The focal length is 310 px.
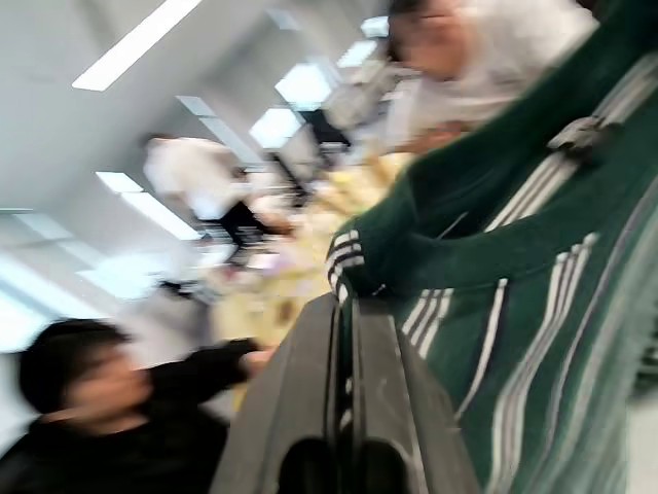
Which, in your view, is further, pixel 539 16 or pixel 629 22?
pixel 539 16

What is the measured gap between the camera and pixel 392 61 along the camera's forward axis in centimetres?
88.2

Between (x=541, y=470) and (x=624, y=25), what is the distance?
217 millimetres

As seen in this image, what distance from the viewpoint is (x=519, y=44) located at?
28.57 inches

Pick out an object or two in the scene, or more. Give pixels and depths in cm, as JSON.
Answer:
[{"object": "T-shirt", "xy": [513, 268], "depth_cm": 12.9}]

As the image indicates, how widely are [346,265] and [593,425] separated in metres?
0.133

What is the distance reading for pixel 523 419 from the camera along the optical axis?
0.426 feet

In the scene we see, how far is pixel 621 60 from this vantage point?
0.154 meters

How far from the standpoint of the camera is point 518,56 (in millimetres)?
740

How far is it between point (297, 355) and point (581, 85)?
19.0 cm

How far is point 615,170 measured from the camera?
140 mm

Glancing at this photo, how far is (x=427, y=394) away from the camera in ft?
0.202

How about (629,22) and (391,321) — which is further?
(629,22)

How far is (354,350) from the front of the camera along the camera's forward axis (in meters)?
0.069

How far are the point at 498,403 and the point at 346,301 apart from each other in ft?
0.294

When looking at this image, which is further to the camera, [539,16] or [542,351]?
[539,16]

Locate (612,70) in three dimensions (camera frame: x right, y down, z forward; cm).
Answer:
(14.0, -9.8, 15.4)

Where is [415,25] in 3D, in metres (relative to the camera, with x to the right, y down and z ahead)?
(0.208, -0.608, 0.788)
